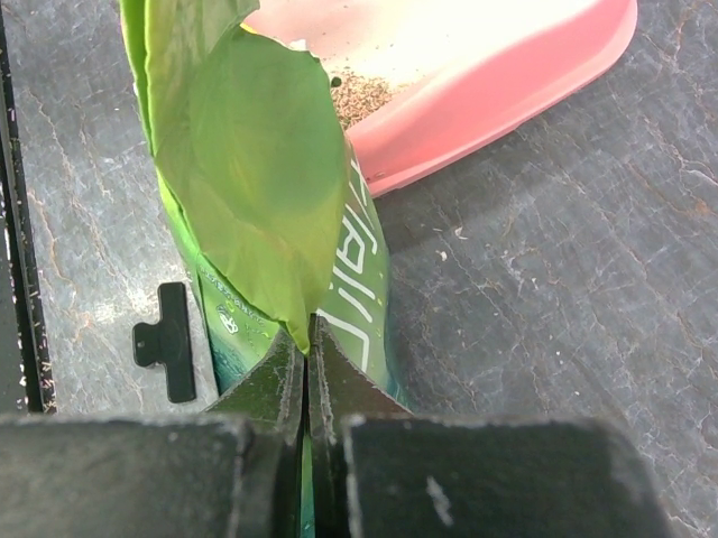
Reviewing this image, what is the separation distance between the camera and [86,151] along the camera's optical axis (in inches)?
17.38

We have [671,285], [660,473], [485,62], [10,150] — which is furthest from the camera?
[10,150]

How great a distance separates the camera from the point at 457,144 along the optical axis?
1.148ft

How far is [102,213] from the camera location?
16.80 inches

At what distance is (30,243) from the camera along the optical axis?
42.0cm

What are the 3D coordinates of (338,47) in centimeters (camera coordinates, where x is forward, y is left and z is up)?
(46.1, 2.1, 21.2)

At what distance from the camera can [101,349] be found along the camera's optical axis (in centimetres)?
39.7

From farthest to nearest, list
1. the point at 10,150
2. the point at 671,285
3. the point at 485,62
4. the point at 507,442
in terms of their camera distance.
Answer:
the point at 10,150
the point at 671,285
the point at 485,62
the point at 507,442

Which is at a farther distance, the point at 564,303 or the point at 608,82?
the point at 608,82

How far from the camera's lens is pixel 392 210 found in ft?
1.400

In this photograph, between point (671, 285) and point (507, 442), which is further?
point (671, 285)

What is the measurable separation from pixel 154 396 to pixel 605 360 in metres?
0.365

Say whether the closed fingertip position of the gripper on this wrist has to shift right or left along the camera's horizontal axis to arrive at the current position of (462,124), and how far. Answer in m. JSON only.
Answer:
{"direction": "right", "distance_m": 0.086}

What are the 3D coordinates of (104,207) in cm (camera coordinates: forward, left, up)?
(42.8, 23.6, 5.7)

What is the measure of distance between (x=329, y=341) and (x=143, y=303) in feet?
1.113

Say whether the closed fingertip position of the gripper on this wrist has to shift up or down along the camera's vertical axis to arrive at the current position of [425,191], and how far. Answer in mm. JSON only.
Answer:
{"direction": "up", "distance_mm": 86}

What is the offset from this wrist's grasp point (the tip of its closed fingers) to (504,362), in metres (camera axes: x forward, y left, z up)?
(0.248, -0.131, -0.057)

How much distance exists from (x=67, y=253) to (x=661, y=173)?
52.7 centimetres

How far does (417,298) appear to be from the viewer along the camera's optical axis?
0.408 metres

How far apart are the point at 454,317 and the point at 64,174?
1.258ft

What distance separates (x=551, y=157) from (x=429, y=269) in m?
0.148

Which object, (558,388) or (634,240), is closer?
(558,388)

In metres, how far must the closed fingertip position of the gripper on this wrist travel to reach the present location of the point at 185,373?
0.279

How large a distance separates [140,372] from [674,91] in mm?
528

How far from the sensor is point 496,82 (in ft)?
1.058

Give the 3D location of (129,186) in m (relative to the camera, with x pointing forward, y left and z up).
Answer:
(0.433, 0.214, 0.077)

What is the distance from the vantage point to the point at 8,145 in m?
0.444
